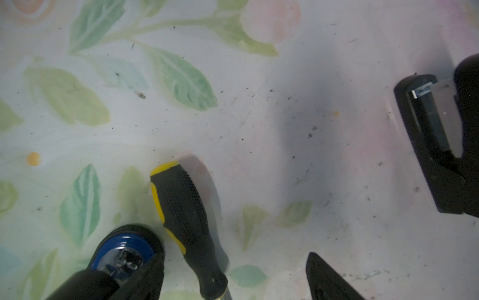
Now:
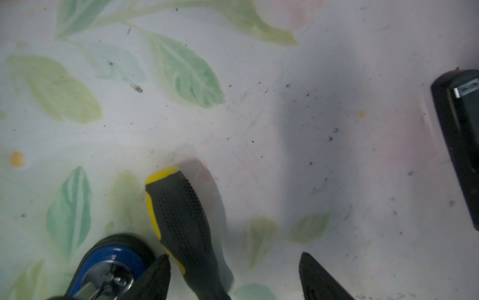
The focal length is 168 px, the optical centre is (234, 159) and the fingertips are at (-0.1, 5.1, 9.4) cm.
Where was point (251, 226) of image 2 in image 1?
[243, 213]
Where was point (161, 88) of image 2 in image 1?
[162, 94]
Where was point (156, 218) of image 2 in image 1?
[160, 204]
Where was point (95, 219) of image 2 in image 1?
[104, 211]
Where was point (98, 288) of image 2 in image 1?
[112, 272]
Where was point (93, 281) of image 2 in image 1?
[108, 266]
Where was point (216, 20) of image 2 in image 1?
[208, 35]
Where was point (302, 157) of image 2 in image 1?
[286, 152]
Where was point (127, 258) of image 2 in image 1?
[137, 245]
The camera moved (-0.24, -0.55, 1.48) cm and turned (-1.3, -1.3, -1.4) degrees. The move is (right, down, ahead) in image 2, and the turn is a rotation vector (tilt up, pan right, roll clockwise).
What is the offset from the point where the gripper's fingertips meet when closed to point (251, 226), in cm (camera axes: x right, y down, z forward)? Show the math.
Same point in image 1: (243, 213)
Lens distortion: small
Without the rotation = (243, 213) rotated by (1.3, 1.3, 1.4) degrees = (245, 209)
Parallax in y = 209 - 226 = -17 px
Pixels from centre = 209 - 159 = 50 px
Depth = (focal length × move down - pixels from centre × move ahead) / parallax = (168 × (-0.55) - 50 × 1.48) / (-17) = (-92.4 - 74) / (-17) = -166.4 / (-17) = 9.8 cm
Right of the camera ≈ 1.0 cm
Down from the camera ≈ 3.6 cm
Offset = (right, down, depth) - fingertips = (1.0, 3.6, 9.8) - (-0.1, 5.1, 9.4) = (1.1, -1.5, 0.4) cm
Would the fingertips close on that exact spot? maybe
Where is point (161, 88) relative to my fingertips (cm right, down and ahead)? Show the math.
Same point in image 1: (162, 94)
Lens distortion: small
Without the rotation = (162, 94) rotated by (1.3, 1.3, 1.4) degrees = (167, 89)
Parallax in x = 167 - 161 = 6 px, too small to triangulate
Depth by eye ≈ 9.8 cm
Right of the camera ≈ -4.3 cm
Down from the camera ≈ -3.9 cm
Offset = (right, down, depth) - fingertips = (-4.3, -3.9, 9.8) - (-0.1, 5.1, 9.4) = (-4.2, -9.0, 0.4) cm
Would the fingertips close on that exact spot? no
